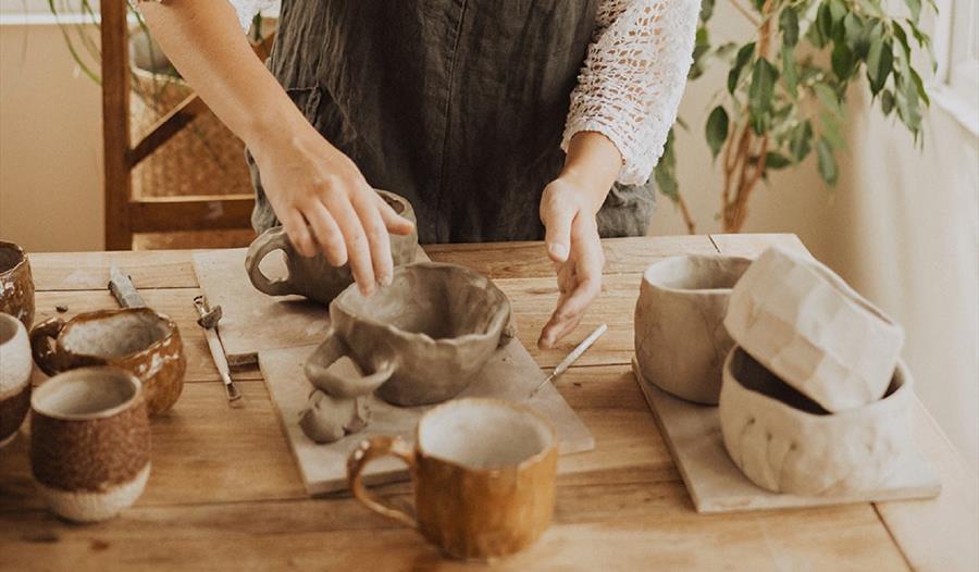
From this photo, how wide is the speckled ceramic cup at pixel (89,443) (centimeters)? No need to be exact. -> 8 cm
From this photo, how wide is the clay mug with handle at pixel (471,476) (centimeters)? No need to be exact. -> 10 cm
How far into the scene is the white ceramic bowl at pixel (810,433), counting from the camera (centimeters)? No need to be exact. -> 113 cm
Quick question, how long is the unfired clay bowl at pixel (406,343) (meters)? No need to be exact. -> 0.17 m
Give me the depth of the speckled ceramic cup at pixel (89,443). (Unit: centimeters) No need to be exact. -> 110 cm
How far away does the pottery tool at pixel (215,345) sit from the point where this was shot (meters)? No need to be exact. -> 1.36 m
